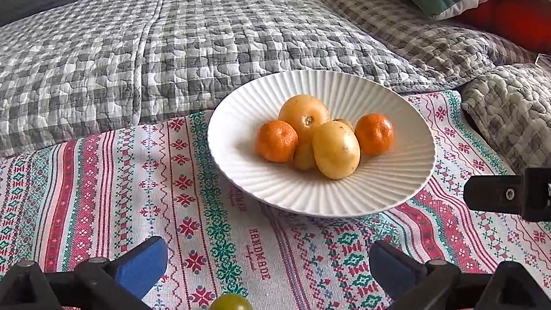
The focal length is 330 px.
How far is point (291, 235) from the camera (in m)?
0.247
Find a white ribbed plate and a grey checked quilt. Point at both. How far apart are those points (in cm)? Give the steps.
White ribbed plate: at (386, 180), depth ≈ 27.3 cm
Grey checked quilt: at (157, 51), depth ≈ 37.8 cm
Gap across the image ≈ 28.2 cm
Depth gap = 37.8 − 27.3 = 10.5 cm
Total distance = √(gap across the image² + depth gap²) = √(28.2² + 10.5²) = 30.1 cm
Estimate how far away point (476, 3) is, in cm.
43.0
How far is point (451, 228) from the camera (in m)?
0.254
